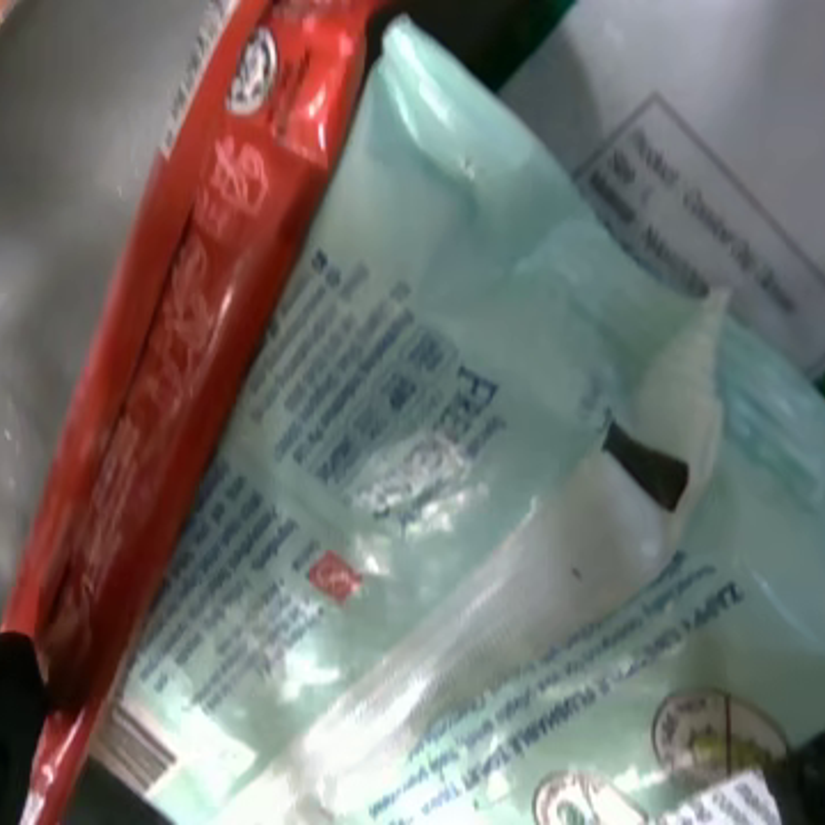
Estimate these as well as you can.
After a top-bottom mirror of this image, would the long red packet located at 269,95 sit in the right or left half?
left

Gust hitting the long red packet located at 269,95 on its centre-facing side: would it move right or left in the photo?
left

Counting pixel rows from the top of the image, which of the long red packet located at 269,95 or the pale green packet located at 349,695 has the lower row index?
the long red packet

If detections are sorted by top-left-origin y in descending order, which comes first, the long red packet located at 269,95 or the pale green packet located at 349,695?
the pale green packet

